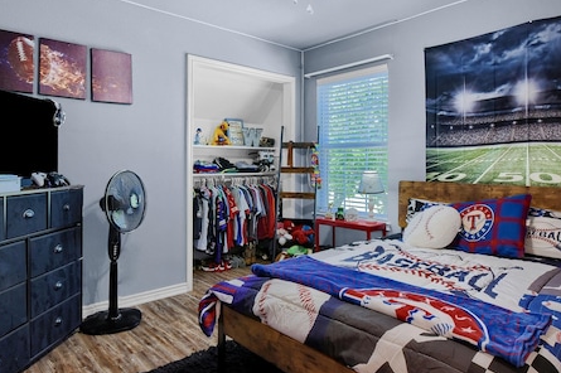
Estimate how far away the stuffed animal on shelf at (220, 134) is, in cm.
469.9
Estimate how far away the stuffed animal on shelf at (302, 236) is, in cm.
427.0
